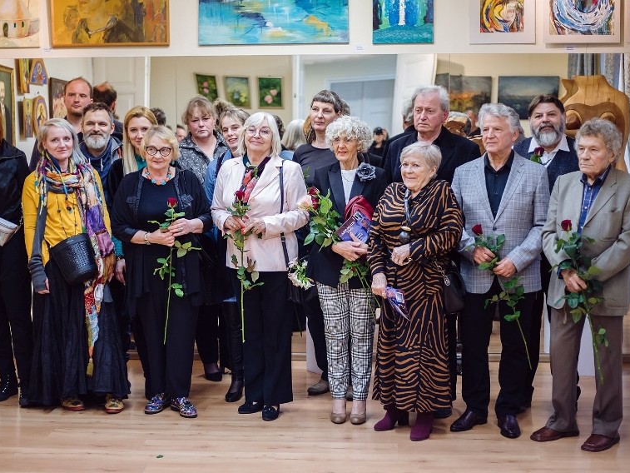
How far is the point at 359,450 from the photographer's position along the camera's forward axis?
12.6ft

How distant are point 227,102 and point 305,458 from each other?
8.32ft

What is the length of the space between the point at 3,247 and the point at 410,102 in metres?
2.65

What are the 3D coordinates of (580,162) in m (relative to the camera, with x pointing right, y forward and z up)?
(1.25, 3.80, 0.35)

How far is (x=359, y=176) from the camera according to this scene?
13.4 feet

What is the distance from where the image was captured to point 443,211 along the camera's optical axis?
3.84m

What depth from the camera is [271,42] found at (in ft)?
17.2

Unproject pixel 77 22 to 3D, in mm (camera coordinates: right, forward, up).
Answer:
(-1582, 5310, 1424)

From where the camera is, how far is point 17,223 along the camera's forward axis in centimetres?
455

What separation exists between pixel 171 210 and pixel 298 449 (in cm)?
137

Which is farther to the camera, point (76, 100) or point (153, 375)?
point (76, 100)

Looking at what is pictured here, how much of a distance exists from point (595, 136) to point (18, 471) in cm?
305

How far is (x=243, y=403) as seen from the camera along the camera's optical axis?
4.57 meters

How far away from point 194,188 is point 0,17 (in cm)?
216

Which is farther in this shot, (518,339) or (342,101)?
(342,101)

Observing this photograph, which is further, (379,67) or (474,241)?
(379,67)

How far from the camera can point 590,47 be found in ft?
17.0

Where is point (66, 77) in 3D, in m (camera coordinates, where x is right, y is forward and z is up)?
(-1.66, 5.32, 1.06)

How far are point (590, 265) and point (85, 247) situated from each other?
2.56m

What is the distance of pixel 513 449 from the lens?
3.85 m

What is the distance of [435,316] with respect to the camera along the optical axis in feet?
12.7
